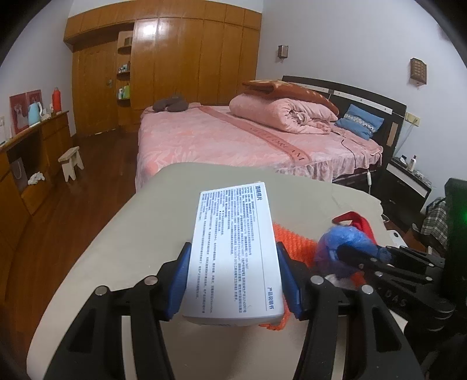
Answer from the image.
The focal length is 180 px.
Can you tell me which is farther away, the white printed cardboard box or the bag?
the bag
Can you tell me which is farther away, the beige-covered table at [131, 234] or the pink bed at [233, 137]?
the pink bed
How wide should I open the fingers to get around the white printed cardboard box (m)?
about 0.053 m
